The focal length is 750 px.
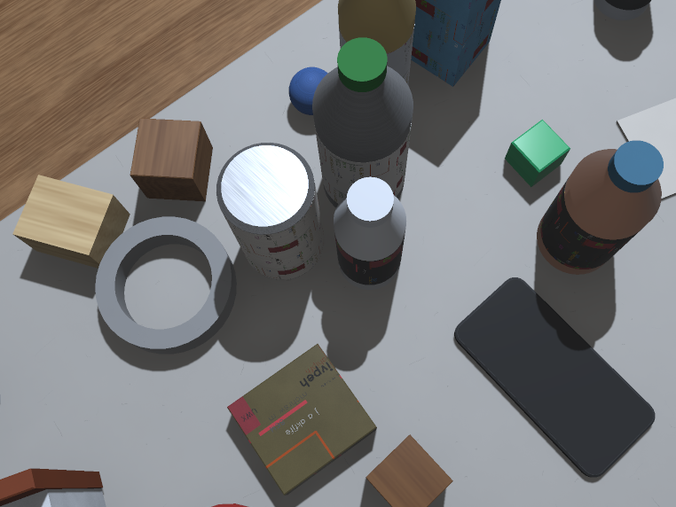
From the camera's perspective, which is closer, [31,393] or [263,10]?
[31,393]

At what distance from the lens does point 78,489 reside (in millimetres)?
508

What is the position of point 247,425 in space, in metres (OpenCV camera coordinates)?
(-0.065, 0.124, 0.542)

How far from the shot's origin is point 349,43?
1.479 feet

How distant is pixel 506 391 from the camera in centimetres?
56.2

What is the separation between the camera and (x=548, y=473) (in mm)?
550

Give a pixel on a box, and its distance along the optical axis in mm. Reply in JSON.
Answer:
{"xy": [302, 419], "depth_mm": 541}

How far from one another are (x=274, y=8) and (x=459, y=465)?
1322 mm

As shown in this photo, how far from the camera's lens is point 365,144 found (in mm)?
487

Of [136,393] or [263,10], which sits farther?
[263,10]

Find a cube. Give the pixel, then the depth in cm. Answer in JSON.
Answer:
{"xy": [172, 159], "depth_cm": 58.2}

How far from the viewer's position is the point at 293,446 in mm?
536

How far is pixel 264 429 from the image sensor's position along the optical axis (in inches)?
21.27

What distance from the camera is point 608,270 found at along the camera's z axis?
1.947 feet

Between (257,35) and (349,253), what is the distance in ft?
4.02

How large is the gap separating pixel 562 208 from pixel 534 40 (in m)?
0.20

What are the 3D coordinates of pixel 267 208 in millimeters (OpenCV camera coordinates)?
(-46, -29, 489)

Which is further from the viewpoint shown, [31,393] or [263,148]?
[31,393]

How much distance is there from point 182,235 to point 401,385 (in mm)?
207

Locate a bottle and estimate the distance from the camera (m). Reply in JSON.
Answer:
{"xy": [601, 206], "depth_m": 0.487}
